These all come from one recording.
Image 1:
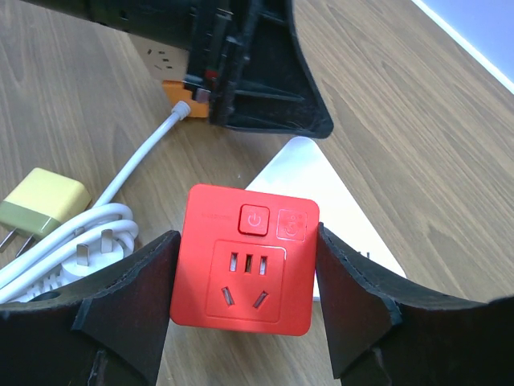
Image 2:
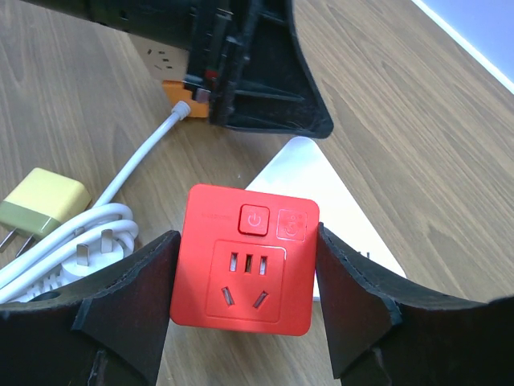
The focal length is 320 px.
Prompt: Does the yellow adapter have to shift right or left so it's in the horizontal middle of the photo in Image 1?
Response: right

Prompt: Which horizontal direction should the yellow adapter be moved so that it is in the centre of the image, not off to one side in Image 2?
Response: right

